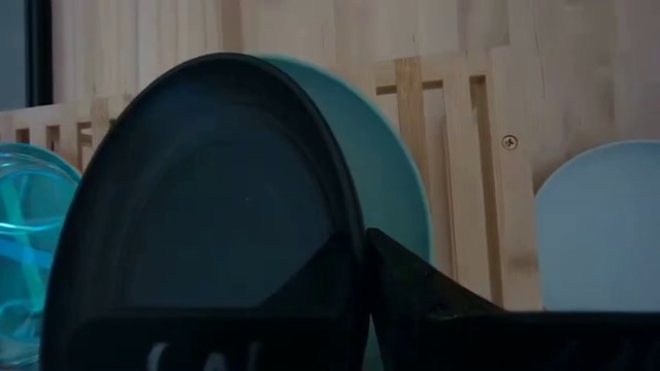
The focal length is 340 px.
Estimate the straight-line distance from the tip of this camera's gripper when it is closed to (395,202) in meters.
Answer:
0.07

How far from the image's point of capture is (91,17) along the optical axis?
43.0 centimetres

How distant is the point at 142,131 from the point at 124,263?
0.07 metres

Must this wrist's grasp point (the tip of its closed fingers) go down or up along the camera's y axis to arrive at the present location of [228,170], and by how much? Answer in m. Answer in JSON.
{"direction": "up", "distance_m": 0.028}

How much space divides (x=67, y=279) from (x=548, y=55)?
0.44 meters

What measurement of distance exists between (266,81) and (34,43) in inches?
19.57

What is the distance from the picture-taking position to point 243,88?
152 mm

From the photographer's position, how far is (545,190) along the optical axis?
32.1cm

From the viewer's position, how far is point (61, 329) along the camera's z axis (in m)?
0.17

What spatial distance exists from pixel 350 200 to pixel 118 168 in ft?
0.50

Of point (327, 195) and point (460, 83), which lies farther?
point (460, 83)

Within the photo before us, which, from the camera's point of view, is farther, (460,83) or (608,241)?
(608,241)

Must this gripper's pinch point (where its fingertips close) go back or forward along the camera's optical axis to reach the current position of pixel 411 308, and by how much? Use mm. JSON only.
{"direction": "back", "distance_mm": 46}

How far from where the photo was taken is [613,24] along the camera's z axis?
1.098 ft

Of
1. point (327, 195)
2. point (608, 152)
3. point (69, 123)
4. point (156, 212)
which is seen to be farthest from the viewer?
point (608, 152)

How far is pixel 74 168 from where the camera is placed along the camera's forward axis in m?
0.23

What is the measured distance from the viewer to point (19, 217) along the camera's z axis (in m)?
0.23

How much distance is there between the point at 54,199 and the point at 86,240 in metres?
0.08

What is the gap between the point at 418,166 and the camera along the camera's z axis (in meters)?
0.20

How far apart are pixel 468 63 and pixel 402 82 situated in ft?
0.13

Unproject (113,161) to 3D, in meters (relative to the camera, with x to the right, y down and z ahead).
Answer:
(-0.122, -0.016, 0.185)

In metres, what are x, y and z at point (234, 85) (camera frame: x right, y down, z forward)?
(-0.045, -0.048, 0.154)

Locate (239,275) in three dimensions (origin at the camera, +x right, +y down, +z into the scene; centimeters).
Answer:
(-4.1, 3.8, 14.6)

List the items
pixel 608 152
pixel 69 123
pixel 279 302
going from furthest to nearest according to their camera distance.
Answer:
pixel 608 152 → pixel 69 123 → pixel 279 302

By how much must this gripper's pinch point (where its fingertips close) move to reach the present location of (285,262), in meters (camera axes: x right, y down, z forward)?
(-0.029, 0.010, 0.025)

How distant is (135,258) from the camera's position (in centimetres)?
18.1

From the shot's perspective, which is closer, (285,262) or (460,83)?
(285,262)
